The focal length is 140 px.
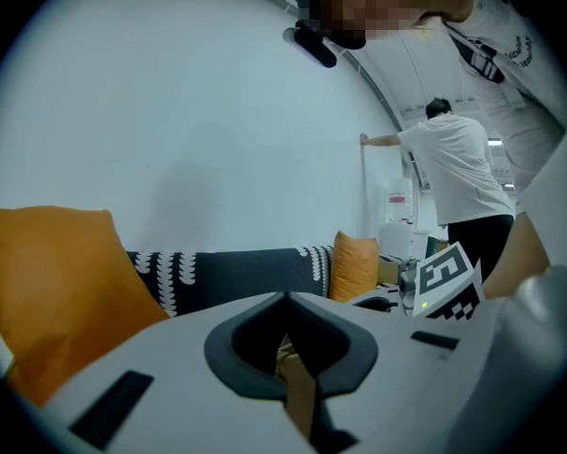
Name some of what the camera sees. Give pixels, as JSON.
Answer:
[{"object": "tan strip", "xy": [300, 397]}, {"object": "white shirt", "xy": [459, 174]}]

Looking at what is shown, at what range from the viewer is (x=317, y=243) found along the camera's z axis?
76.7cm

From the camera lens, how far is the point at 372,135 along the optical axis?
45.71 inches

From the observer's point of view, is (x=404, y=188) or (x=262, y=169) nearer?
(x=262, y=169)

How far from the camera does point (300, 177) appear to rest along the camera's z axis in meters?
0.687

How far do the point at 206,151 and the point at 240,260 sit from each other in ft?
1.375

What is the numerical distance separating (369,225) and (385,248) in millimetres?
476

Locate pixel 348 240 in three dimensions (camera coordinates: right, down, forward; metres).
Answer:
(0.317, 0.066, 0.646)

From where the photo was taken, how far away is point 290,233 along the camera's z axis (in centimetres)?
66.7

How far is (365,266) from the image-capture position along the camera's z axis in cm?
65.3

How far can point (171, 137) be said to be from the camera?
1.201ft

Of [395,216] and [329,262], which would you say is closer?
[329,262]

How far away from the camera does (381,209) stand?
4.132ft

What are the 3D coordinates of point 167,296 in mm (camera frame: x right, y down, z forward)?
(-344, 208, 327)

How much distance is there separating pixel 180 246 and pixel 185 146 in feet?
1.146

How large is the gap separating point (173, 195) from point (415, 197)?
372.4 cm

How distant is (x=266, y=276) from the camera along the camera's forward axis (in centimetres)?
53.0
